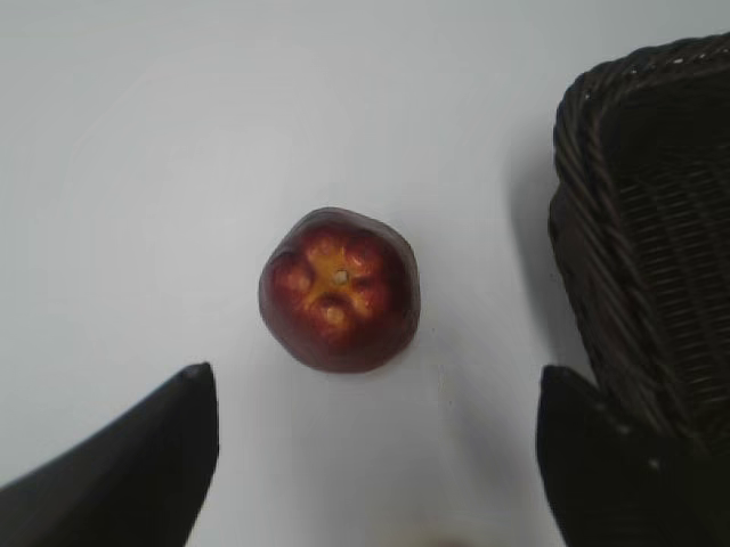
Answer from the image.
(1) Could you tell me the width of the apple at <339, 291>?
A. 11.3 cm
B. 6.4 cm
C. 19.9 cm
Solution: B
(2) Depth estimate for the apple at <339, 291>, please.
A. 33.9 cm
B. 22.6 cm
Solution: B
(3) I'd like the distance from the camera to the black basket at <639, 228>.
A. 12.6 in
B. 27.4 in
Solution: A
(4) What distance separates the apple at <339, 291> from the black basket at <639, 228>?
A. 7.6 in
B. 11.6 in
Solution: A
